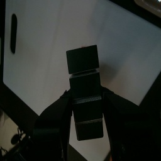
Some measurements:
Operator: Which sits in front relative to the camera, the sushi roll near <83, 80> or the point at <95, 142>?
Robot: sushi roll near <83, 80>
Operator: Say the depth of the point at <45, 63>. (in centimeters) Leave out the unit.
Robot: 26.1
Operator: For the point at <115, 39> and the point at <3, 111>, which is farther from the camera?
Robot: point at <3, 111>
Operator: Depth to the point at <51, 65>, please. (in centimeters) Leave out the unit.
Robot: 25.4
Operator: Can you measure the point at <95, 142> to the point at <45, 63> in centimeters? Leave out the unit.
Robot: 20.2
Operator: Nearer to camera: the point at <99, 127>, or the point at <156, 60>?
Robot: point at <99, 127>
